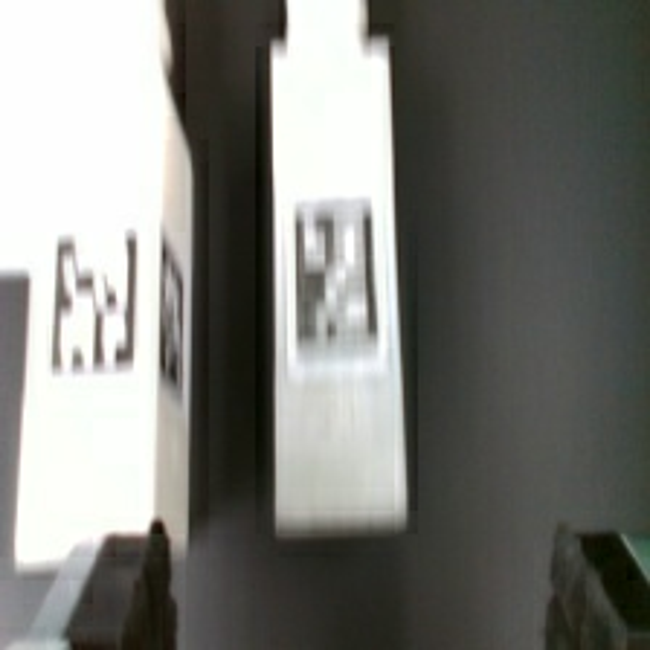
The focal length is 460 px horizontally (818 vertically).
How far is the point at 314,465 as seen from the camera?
0.340 feet

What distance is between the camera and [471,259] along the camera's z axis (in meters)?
0.147

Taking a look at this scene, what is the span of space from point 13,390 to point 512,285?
152mm

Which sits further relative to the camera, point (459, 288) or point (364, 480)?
point (459, 288)

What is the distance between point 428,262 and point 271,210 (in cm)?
5.1

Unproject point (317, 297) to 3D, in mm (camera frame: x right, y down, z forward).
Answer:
(-3, -3, 110)

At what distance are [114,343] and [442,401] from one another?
3.59 inches

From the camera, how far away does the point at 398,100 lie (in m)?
0.154

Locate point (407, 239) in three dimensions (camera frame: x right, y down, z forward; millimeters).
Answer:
(25, -15, 147)

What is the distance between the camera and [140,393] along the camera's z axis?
0.106 meters

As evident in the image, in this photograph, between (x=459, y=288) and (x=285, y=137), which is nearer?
(x=285, y=137)

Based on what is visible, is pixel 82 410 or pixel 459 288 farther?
pixel 459 288

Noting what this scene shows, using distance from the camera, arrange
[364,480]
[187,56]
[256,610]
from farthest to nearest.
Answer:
[187,56], [256,610], [364,480]

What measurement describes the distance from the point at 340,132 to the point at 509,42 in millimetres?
77

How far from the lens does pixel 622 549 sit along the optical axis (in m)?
0.076

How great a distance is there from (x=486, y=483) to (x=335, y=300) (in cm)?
6.0

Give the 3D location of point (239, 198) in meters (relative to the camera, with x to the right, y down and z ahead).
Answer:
(-0.029, -0.022, 0.146)

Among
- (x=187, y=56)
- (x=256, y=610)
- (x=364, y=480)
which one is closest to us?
(x=364, y=480)

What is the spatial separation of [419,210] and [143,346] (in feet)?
0.285

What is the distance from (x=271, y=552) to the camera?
13.1cm

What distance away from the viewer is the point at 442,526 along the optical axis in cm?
13.4

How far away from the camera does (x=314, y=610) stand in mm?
129

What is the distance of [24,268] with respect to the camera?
5.41 inches
